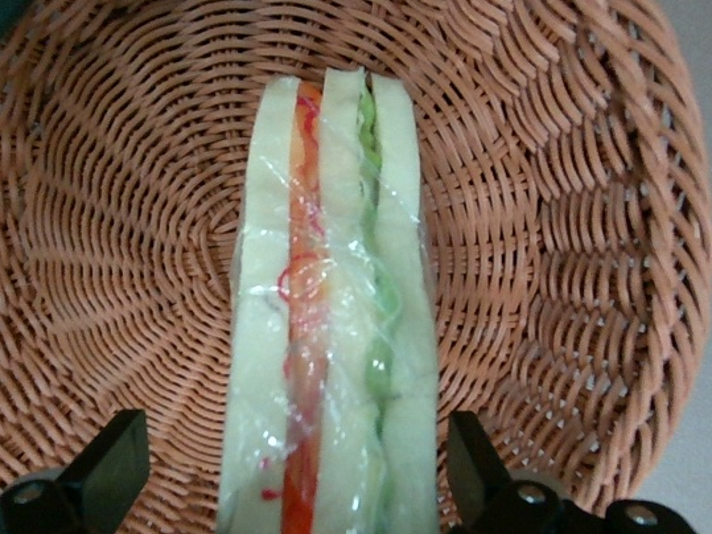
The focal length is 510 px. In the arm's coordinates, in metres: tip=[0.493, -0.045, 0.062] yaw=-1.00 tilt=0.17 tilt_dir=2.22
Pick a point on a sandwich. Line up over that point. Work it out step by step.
Sandwich: pixel (325, 332)
Spot straight below the gripper: (301, 423)
Gap right in the image ≈ 0.015 m
Gap up in the image ≈ 0.042 m
Image right, in the arm's axes = (cos(yaw), sin(yaw)) = (cos(-1.00), sin(-1.00)) = (0.540, -0.841)
Image up, in the arm's axes = (-sin(yaw), cos(yaw)) = (0.841, 0.540)
Move = gap right * image right + gap up * image up = 0.015 * (0.540, -0.841) + 0.042 * (0.841, 0.540) = (0.043, 0.010) m
New position = tip + move = (0.493, -0.045) + (0.043, 0.010) = (0.536, -0.035) m
Distance to move = sqrt(0.043^2 + 0.010^2) = 0.044 m
Lined up already (within 0.02 m)? 0.044 >= 0.02, so no
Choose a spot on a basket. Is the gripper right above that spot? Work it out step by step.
Basket: pixel (575, 198)
Spot straight below the gripper: (301, 423)
Gap right in the image ≈ 0.087 m
Gap up in the image ≈ 0.069 m
Image right, in the arm's axes = (cos(yaw), sin(yaw)) = (cos(-1.00), sin(-1.00)) = (0.540, -0.841)
Image up, in the arm's axes = (-sin(yaw), cos(yaw)) = (0.841, 0.540)
Move = gap right * image right + gap up * image up = 0.087 * (0.540, -0.841) + 0.069 * (0.841, 0.540) = (0.105, -0.036) m
New position = tip + move = (0.493, -0.045) + (0.105, -0.036) = (0.598, -0.081) m
Distance to move = sqrt(0.105^2 + (-0.036)^2) = 0.111 m
Lined up (within 0.02 m)? 0.111 >= 0.02, so no
